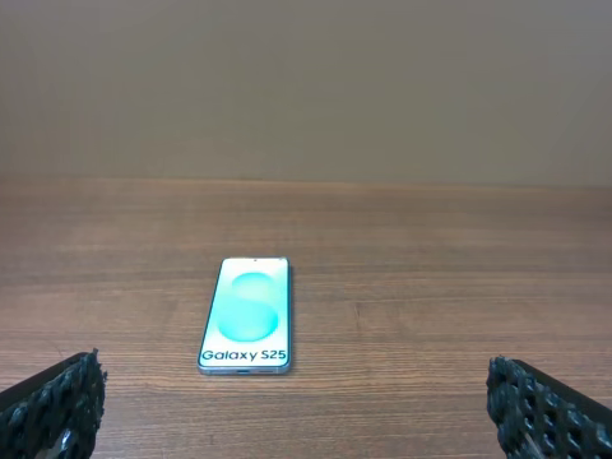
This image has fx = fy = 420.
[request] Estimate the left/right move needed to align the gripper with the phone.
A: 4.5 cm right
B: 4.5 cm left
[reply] B: 4.5 cm left
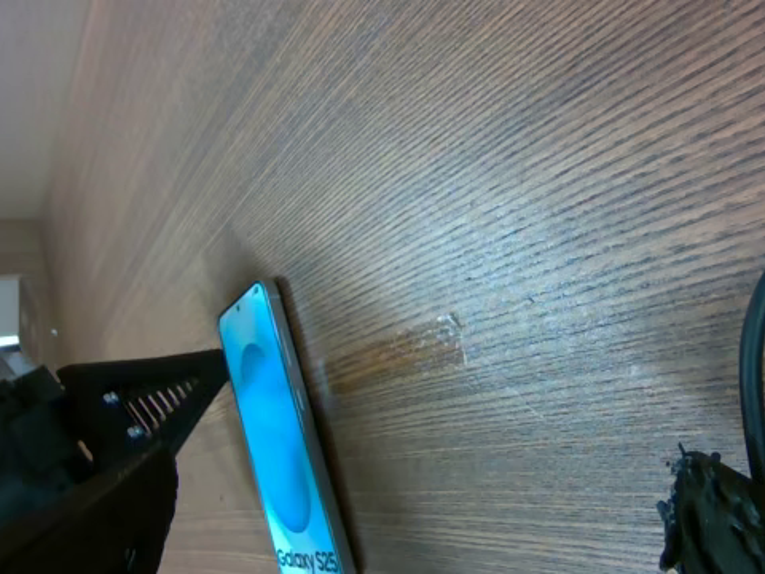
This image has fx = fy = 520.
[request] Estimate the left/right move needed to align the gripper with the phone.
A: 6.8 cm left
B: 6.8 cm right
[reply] A: 6.8 cm left
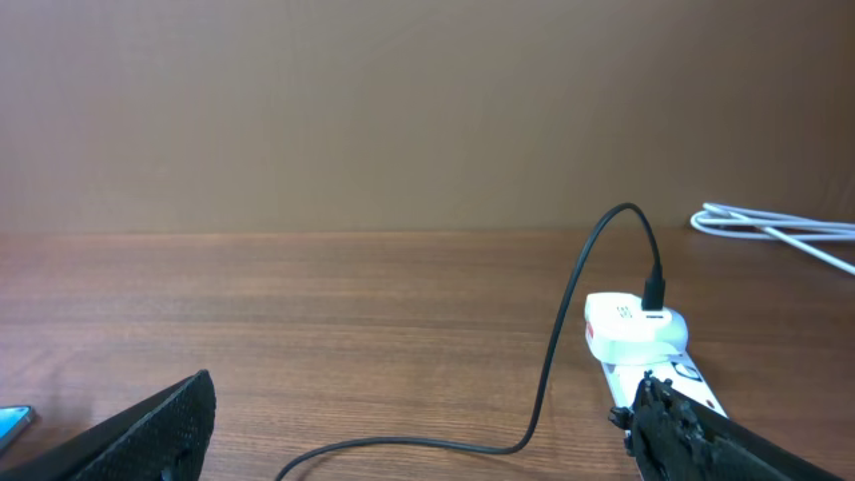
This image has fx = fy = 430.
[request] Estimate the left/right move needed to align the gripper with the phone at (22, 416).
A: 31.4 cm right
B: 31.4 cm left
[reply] B: 31.4 cm left
